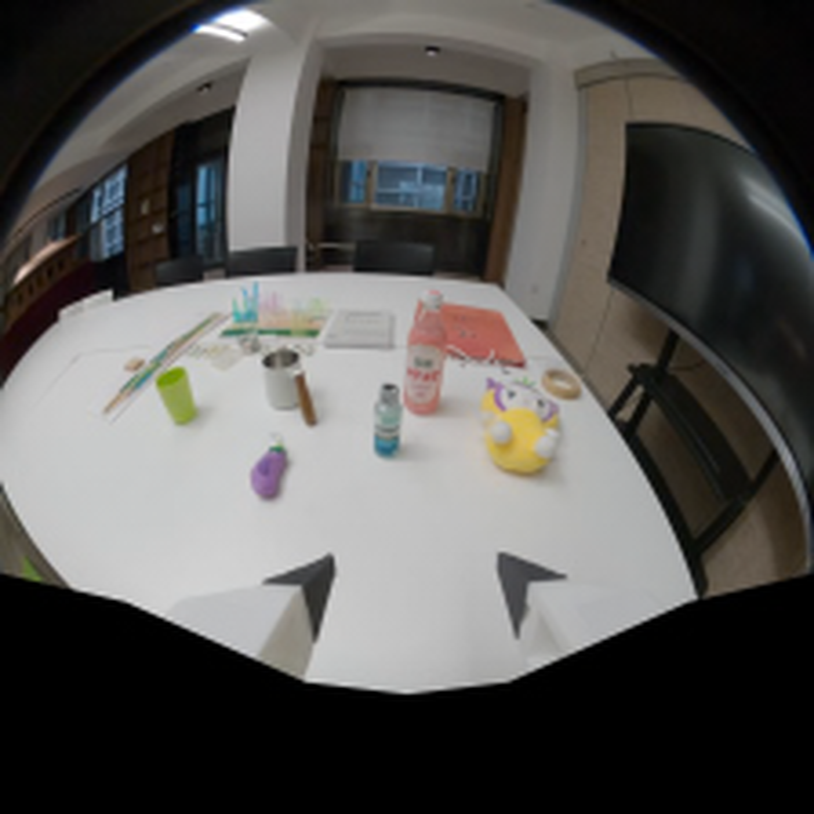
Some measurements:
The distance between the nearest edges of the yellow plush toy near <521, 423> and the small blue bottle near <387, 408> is 5in.
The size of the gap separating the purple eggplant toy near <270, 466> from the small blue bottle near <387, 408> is 5in.
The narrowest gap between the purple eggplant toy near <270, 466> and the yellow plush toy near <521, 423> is 12in.
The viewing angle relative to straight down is 53 deg.
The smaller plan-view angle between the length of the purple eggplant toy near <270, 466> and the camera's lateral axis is 89 deg.
